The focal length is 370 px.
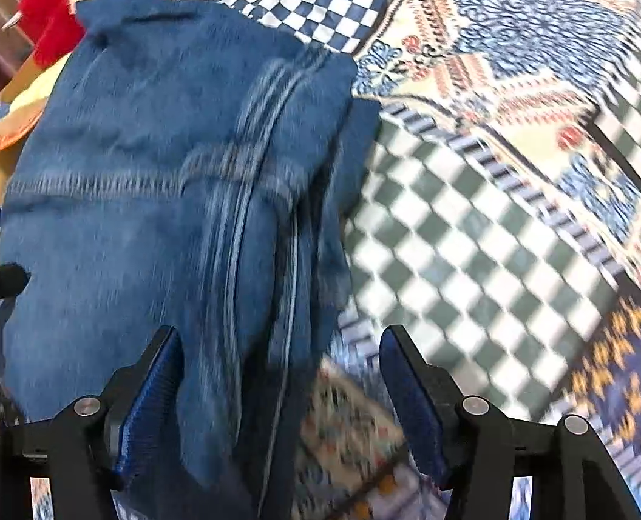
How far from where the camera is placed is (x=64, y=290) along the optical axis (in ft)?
0.481

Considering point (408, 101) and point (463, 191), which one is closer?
point (463, 191)

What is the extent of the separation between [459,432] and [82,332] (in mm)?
148

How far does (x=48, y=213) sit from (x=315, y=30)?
233 millimetres

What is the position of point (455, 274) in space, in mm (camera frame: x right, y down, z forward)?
(61, 7, 160)

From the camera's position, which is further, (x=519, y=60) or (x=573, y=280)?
(x=519, y=60)

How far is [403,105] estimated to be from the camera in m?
0.198

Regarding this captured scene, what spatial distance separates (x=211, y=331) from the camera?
0.135 m

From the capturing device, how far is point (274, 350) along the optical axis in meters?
0.150

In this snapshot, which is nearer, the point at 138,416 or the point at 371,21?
the point at 138,416

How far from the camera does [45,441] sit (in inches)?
2.37

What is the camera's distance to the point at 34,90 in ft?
0.847

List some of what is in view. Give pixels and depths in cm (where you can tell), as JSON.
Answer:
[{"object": "jeans", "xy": [168, 201]}, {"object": "bedspread", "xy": [549, 97], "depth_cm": 17.4}]

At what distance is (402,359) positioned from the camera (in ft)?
0.324

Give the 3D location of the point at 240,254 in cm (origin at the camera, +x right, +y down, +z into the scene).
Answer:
(-3.1, -0.2, 14.3)

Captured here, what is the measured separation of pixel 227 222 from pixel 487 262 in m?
0.115

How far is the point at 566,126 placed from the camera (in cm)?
16.7

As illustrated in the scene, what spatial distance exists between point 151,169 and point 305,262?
8.6 centimetres
